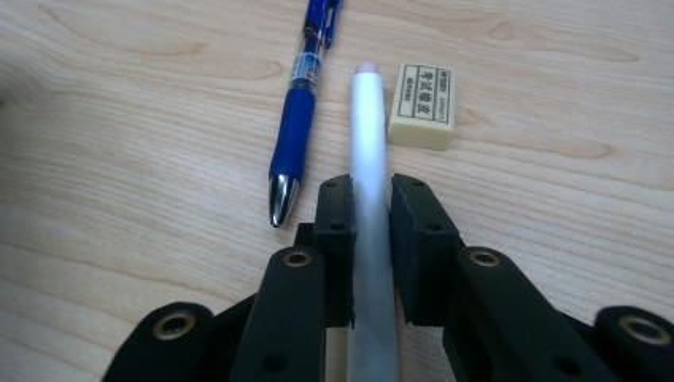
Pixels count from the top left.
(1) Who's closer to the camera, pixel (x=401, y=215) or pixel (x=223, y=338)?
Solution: pixel (x=223, y=338)
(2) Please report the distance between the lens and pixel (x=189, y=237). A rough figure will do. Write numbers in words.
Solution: four inches
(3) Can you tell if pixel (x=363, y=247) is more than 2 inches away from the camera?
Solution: yep
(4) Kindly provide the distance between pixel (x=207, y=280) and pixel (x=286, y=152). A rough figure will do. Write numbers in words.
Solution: two inches
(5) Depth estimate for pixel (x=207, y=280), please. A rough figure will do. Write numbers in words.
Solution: four inches
